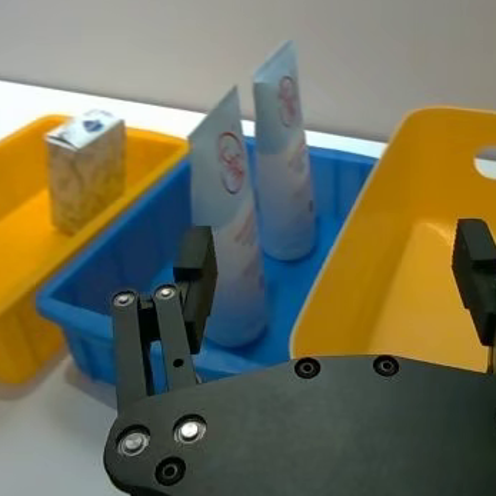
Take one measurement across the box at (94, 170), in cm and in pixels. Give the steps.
Real size ≈ 6.2 cm
Edges: (49, 174), (123, 169)
Size in pixels = √((123 - 49)² + (174 - 169)²) = 74 px
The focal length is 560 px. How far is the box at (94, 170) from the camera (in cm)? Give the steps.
Distance = focal length × real size / size in pixels = 560 × 6.2 / 74 = 46.9 cm
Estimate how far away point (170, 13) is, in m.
0.636
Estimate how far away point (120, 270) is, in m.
0.398
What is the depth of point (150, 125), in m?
0.674
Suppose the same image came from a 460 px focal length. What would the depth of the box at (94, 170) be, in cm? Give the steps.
Distance = focal length × real size / size in pixels = 460 × 6.2 / 74 = 38.5 cm
